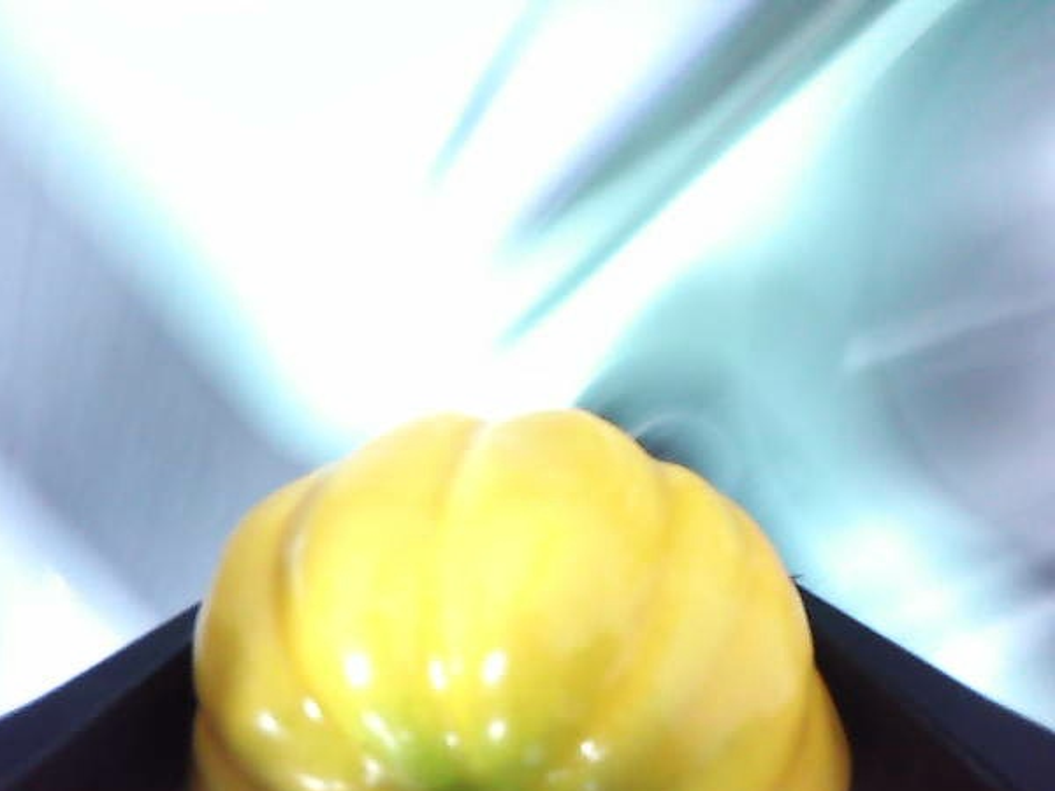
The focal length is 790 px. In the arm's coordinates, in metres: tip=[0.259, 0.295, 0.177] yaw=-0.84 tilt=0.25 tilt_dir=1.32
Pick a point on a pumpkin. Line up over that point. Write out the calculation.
Pumpkin: at (517, 644)
Spot straight below the gripper: (512, 609)
Error right in the image ≈ 0.006 m
Error up in the image ≈ 0.015 m, after correcting for the viewing angle (in raw pixels, the point is below the landing spot)
Image right, in the arm's axes = (cos(yaw), sin(yaw)) = (cos(-0.84), sin(-0.84)) = (0.667, -0.745)
Image up, in the arm's axes = (-sin(yaw), cos(yaw)) = (0.745, 0.667)
Move = error right · image right + error up · image up = 0.006 · (0.667, -0.745) + 0.015 · (0.745, 0.667) = (0.015, 0.006) m
New position = tip + move = (0.259, 0.295) + (0.015, 0.006) = (0.274, 0.301) m
Distance to move = √(0.015² + 0.006²) = 0.016 m
Lined up before moving (within 0.02 m)? 0.016 < 0.02, so yes
